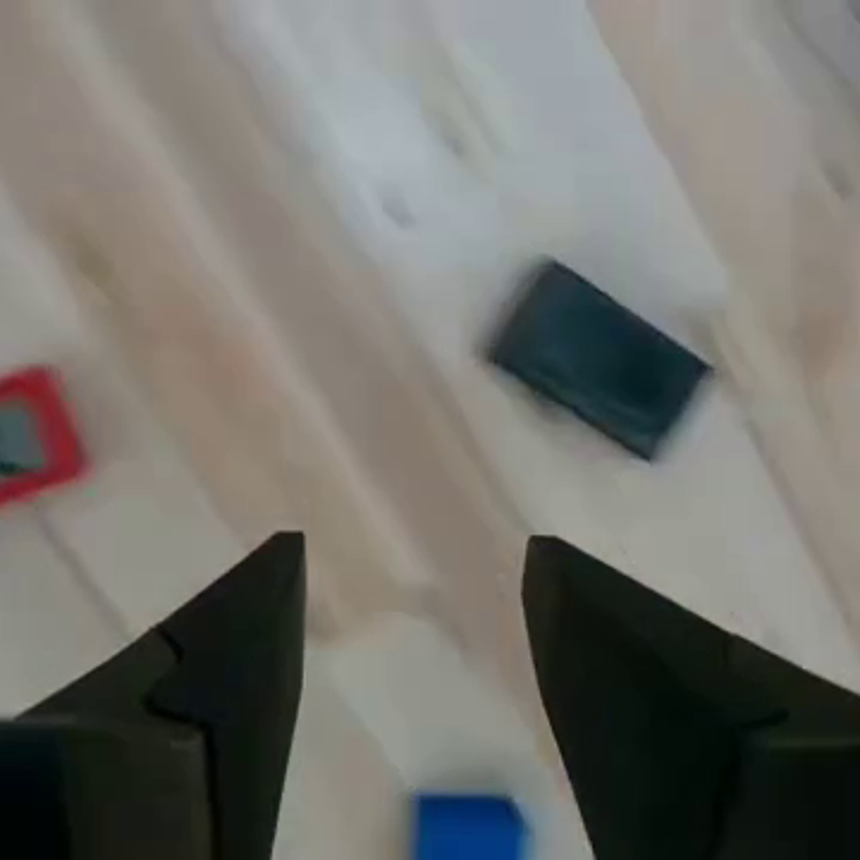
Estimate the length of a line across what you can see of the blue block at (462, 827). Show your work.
Actual size ≈ 3.5 cm
Edges: (414, 827), (524, 827)
Size in pixels = 524 - 414 = 110 px
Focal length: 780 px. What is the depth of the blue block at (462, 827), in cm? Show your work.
Distance = focal length · actual size / size in pixels = 780 · 3.5 / 110 = 24.8 cm
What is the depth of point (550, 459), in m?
0.244
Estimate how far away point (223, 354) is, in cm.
23.1
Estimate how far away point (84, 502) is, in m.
0.232
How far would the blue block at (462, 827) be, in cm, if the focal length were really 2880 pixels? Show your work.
Distance = focal length · actual size / size in pixels = 2880 · 3.5 / 110 = 91.6 cm
